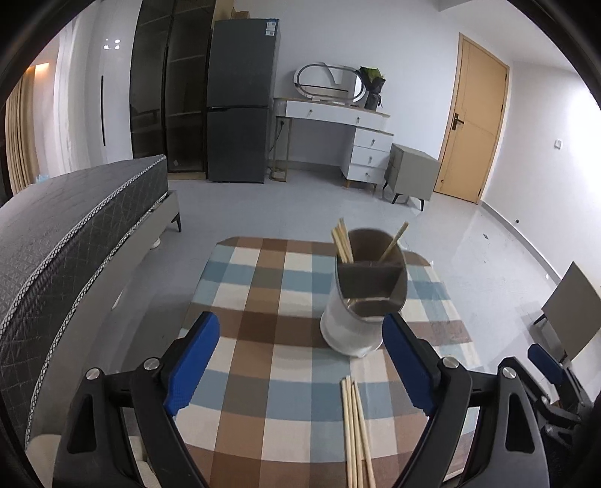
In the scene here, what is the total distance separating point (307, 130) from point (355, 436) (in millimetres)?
2330

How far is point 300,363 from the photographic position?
1.104 feet

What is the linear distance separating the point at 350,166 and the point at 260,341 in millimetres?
1774

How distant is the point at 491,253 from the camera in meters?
1.426

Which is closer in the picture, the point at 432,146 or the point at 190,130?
the point at 190,130

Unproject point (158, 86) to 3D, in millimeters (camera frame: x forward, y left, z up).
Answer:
(1263, 1176, 1414)

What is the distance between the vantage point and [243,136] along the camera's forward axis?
156.8cm

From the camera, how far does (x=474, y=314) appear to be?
0.893m

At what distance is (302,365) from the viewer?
1.097 feet

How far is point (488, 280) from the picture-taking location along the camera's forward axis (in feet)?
3.677

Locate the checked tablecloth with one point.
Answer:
(262,375)

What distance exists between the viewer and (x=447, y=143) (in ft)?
6.633

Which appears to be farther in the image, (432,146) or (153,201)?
(432,146)

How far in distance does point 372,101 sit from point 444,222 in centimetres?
127.9

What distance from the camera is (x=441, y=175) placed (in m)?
2.271

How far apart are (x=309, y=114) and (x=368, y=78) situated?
0.747 metres

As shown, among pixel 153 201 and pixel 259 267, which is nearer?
pixel 259 267

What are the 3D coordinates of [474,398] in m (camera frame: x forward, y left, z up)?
(0.055, -0.065, -0.053)
